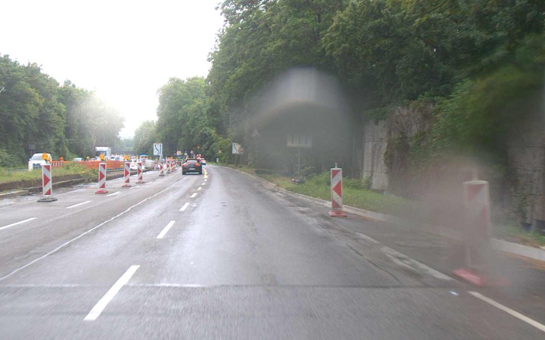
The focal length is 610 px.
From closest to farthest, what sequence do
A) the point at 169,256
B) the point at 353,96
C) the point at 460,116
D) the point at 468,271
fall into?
the point at 468,271, the point at 169,256, the point at 460,116, the point at 353,96

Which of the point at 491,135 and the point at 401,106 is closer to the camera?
the point at 491,135

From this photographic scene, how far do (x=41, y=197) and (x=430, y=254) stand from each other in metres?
17.4

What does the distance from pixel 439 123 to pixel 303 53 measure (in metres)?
13.6

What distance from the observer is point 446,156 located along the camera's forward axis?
24651 millimetres

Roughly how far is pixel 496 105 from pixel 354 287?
14.5 meters

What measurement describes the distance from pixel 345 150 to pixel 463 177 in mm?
23124

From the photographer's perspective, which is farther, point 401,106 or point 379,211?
point 401,106

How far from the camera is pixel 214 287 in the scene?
24.1 feet

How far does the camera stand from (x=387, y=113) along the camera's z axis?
3104cm

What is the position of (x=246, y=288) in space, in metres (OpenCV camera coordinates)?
(-0.31, 1.35, 7.24)

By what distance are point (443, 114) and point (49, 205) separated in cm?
1470

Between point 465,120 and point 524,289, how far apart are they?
16085mm

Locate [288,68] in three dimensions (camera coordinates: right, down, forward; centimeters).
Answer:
(99, -598, 3748)

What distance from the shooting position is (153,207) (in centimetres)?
1843

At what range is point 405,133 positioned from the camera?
26950 mm

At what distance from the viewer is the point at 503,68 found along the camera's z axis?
24.6m

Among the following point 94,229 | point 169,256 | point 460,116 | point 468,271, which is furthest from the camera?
point 460,116

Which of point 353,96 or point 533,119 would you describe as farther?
point 353,96

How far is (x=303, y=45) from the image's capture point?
36979mm

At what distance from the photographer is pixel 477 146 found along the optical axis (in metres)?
20.9

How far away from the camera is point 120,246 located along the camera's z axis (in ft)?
34.5

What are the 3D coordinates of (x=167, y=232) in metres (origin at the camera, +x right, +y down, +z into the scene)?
(-2.14, 1.23, 12.33)
